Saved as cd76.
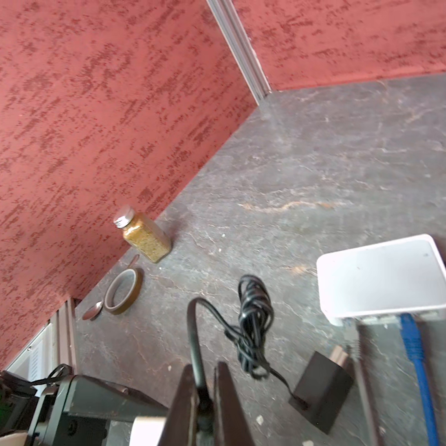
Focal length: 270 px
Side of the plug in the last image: right.
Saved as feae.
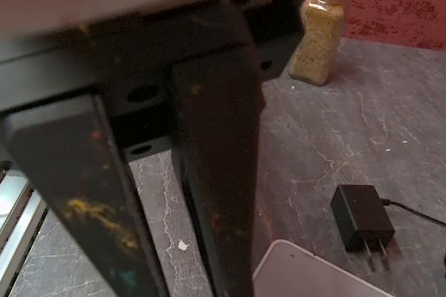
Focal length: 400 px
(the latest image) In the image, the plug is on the right.
